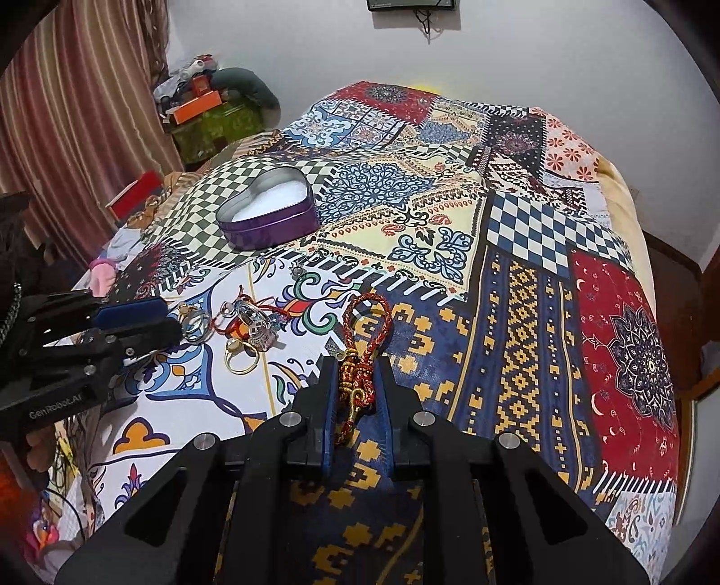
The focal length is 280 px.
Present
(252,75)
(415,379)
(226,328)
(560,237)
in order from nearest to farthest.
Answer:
(415,379)
(226,328)
(560,237)
(252,75)

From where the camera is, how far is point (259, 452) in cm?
6.2

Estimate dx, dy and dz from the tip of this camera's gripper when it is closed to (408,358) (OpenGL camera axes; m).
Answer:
(0.026, 0.007, 0.001)

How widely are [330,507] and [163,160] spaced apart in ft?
6.540

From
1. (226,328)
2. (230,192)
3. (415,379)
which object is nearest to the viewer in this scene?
(415,379)

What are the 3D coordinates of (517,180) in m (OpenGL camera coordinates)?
(0.227, 0.159, -0.306)

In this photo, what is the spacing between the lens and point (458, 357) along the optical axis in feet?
0.426

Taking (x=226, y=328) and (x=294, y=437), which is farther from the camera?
(x=226, y=328)

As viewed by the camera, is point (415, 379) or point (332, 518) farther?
point (415, 379)

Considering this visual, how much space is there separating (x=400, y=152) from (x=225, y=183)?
0.237 metres

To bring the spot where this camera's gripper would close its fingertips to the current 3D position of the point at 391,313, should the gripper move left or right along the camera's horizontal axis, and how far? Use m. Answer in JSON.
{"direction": "right", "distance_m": 0.021}

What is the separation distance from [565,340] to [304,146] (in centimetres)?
49.6

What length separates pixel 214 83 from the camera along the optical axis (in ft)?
3.454

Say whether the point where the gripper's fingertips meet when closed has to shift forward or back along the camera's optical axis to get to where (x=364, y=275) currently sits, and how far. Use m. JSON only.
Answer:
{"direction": "forward", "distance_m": 0.040}

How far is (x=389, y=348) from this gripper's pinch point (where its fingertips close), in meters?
0.021

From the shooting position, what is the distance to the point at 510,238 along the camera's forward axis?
0.655ft

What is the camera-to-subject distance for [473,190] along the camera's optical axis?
215 mm

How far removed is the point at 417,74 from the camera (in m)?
0.988

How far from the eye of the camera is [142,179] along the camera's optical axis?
35.57 inches

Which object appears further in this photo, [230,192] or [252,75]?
[252,75]

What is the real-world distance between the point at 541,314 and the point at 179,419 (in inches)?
8.77

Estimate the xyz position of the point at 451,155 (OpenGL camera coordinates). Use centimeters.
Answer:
(13.3, 18.7, -31.8)

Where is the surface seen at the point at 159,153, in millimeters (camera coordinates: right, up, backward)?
(-1235, 924, -1293)

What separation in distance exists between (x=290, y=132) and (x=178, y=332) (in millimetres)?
454

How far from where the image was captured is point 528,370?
0.422 feet

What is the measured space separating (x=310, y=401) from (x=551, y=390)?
12.8 cm

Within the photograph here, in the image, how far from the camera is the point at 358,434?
103 millimetres
